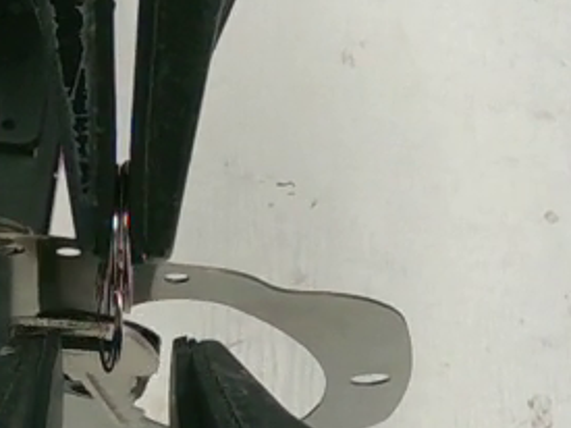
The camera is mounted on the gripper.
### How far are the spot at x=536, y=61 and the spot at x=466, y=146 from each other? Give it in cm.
~7.1 cm.

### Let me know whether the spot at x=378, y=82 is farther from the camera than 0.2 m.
Yes.

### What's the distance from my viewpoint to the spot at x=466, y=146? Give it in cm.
~47.2 cm.

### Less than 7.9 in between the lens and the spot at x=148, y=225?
Yes.

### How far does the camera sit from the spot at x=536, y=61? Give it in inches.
~19.9 in.

